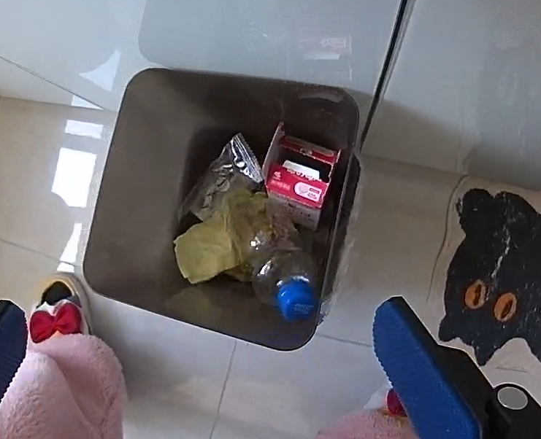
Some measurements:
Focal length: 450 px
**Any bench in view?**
No

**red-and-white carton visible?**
Yes

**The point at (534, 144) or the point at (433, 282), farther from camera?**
The point at (433, 282)

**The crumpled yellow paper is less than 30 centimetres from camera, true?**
No

